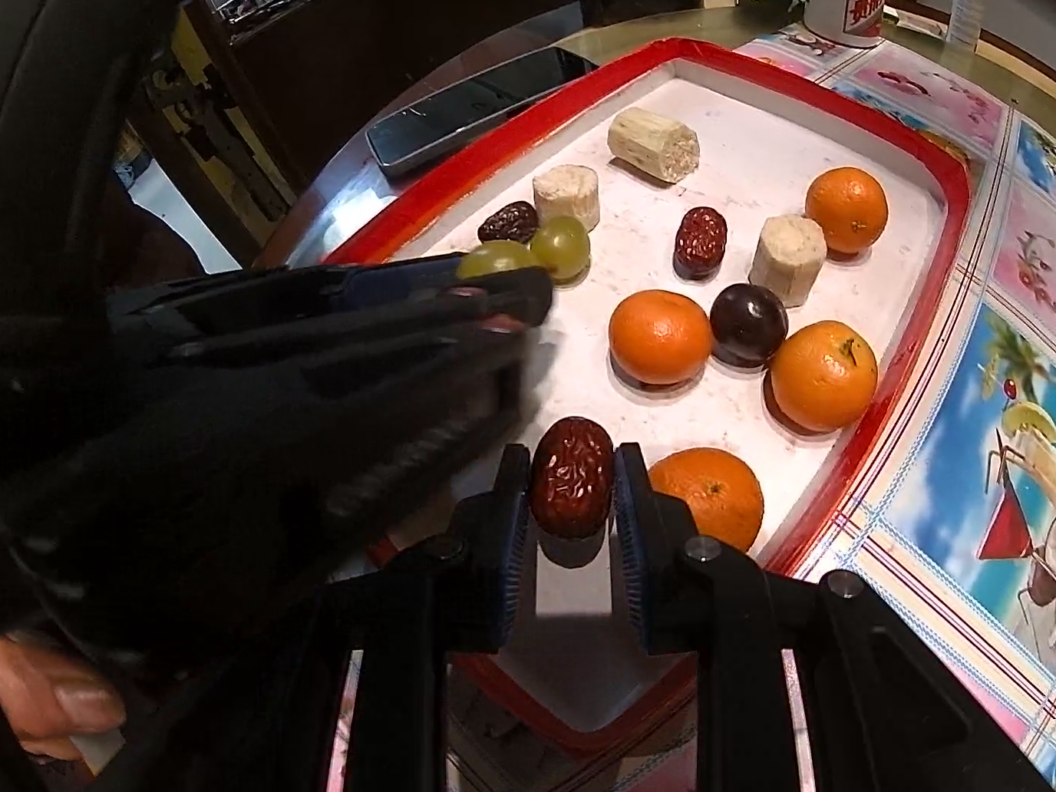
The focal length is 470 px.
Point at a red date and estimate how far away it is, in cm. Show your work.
Location: (572, 476)
Edge pixels: (569, 539), (573, 416)
Size in the image = √((573 - 569)² + (539 - 416)²) = 123 px
Physical size ≈ 3.1 cm
Distance from the camera = focal length × physical size / size in the image = 470 × 3.1 / 123 = 11.8 cm
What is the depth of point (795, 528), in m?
0.12
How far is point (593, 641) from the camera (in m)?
0.12
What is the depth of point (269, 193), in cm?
100.2
